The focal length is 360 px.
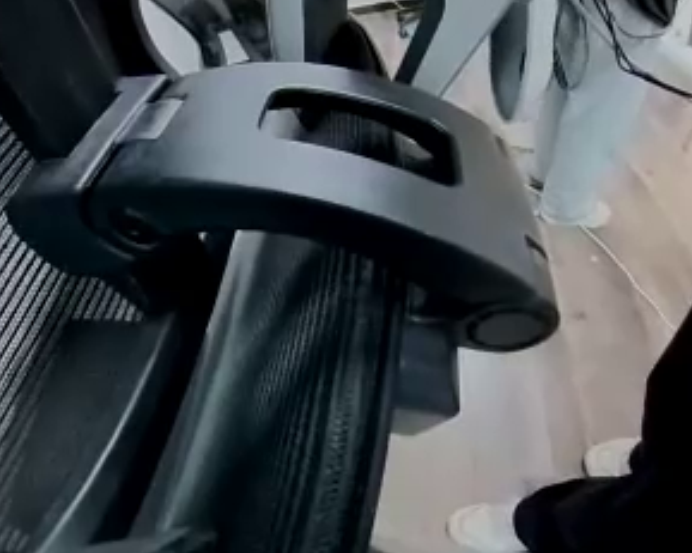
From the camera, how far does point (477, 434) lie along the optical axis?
0.804 meters

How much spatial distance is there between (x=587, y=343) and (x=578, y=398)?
0.538 ft

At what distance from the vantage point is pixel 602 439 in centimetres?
75.3

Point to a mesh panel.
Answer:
(310,448)

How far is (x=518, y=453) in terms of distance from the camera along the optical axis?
2.497ft

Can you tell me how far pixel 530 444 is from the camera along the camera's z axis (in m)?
0.770

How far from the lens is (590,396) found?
2.685ft

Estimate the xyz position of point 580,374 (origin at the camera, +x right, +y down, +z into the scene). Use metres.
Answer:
(0.611, 0.221, 0.858)

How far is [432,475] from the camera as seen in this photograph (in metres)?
0.759

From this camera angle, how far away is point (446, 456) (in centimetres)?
78.3

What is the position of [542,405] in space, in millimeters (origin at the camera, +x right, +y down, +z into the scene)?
(494, 293, 824)

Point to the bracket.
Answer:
[295,175]

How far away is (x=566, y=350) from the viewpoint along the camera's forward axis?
0.904m
